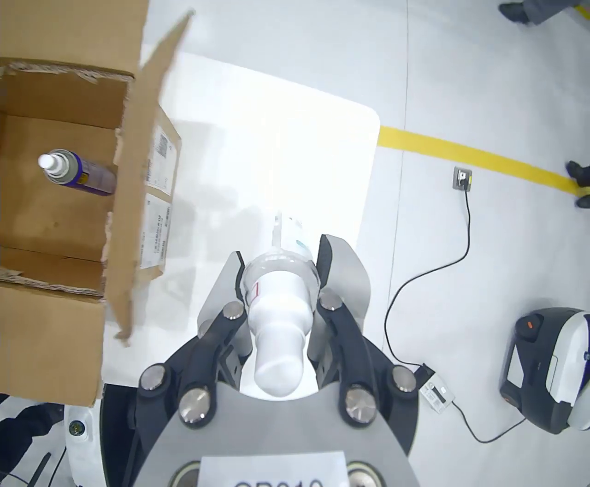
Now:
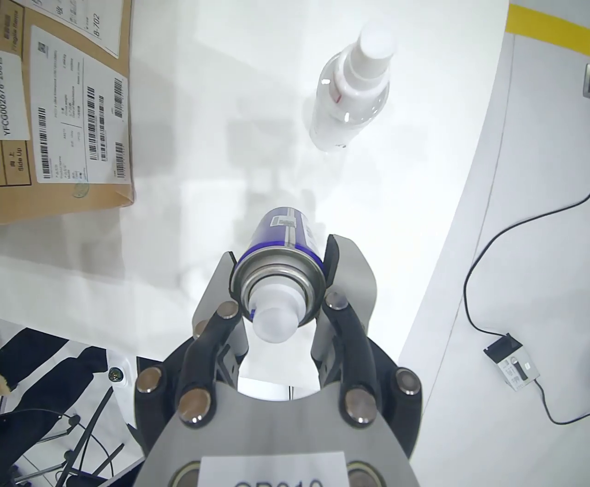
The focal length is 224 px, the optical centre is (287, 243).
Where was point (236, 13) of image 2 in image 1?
[238, 179]
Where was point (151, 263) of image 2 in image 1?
[167, 314]
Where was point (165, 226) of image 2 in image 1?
[182, 289]
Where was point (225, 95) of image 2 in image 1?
[229, 218]
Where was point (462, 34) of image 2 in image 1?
[345, 195]
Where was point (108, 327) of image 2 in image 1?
[120, 366]
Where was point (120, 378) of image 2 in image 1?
[82, 431]
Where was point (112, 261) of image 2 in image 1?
[136, 314]
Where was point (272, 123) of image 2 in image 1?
[253, 233]
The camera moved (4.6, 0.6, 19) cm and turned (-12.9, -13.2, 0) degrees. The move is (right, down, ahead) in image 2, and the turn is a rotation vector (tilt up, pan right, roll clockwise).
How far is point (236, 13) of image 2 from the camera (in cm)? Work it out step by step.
Match in image 1: (238, 179)
Lens distortion: too large to triangulate
Depth ≈ 18.5 cm
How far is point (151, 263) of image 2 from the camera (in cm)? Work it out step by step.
Match in image 1: (167, 314)
Lens distortion: small
Corrected for the turn = (167, 314) rotated by (12.9, 13.2, 0) degrees = (231, 258)
Disparity in x = 231 - 151 = 80 px
Pixels from centre = 231 - 287 = -56 px
Depth = (focal length · move right - pixels from centre · move ahead) / disparity = (224 · 4.6 - (-56) · 19) / 80 = (1030.4 - (-1064)) / 80 = 2094.4 / 80 = 26.2 cm
